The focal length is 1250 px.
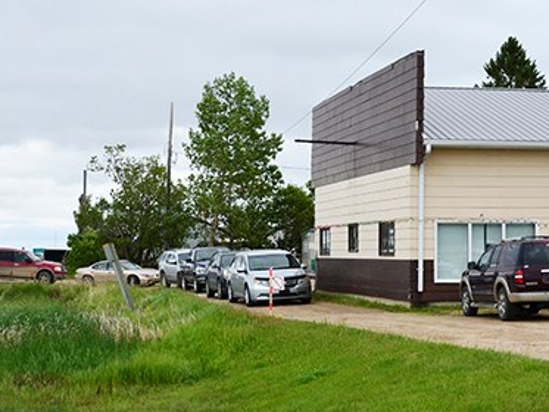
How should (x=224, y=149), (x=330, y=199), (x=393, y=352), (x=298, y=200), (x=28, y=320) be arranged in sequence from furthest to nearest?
(x=298, y=200) > (x=224, y=149) > (x=330, y=199) > (x=28, y=320) > (x=393, y=352)

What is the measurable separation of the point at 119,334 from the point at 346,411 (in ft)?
31.9

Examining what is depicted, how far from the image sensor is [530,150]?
3103cm

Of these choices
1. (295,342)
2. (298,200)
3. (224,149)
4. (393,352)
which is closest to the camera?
(393,352)

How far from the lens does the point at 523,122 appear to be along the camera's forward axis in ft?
108

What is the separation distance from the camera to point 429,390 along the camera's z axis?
13.5m

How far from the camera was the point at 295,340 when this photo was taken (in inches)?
776

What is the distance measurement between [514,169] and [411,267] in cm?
359

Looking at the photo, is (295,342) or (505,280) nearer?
(295,342)

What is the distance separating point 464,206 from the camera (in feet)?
101

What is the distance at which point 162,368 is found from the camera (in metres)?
19.1

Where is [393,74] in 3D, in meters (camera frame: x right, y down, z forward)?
(3.13, -3.46, 32.69)

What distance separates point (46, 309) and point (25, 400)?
7662 mm

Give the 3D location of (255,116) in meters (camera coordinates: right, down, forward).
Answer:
(-0.93, -4.35, 60.94)

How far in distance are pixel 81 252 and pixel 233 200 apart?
8.71m

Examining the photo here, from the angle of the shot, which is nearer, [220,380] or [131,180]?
[220,380]

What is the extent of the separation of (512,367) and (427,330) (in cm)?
824

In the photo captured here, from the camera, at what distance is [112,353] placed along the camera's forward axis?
848 inches

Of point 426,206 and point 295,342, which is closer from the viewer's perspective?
point 295,342

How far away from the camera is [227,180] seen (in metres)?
61.3

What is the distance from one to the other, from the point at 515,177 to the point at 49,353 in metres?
14.1

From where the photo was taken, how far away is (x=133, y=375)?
19.1 m

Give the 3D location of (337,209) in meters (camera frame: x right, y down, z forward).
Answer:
(1.99, 0.12, 39.15)
